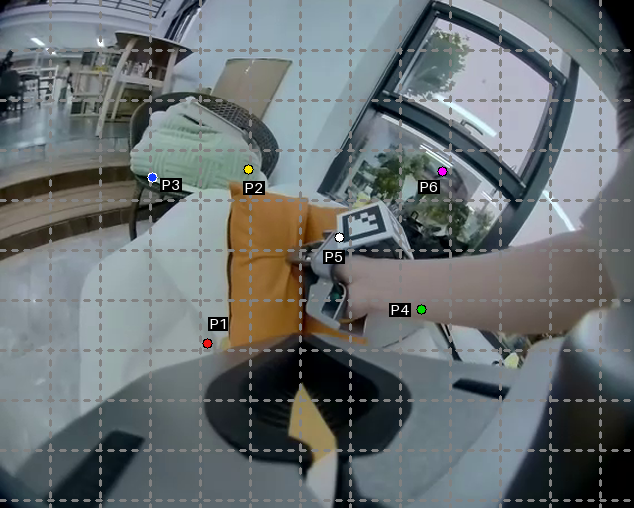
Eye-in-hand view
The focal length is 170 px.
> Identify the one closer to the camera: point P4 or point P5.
Point P4.
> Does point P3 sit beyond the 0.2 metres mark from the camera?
Yes.
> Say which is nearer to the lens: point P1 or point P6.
Point P1.
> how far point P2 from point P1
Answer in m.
0.436 metres.
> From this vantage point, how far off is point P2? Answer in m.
0.414 metres.
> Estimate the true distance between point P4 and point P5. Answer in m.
0.119 metres.
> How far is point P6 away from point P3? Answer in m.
1.214 metres.
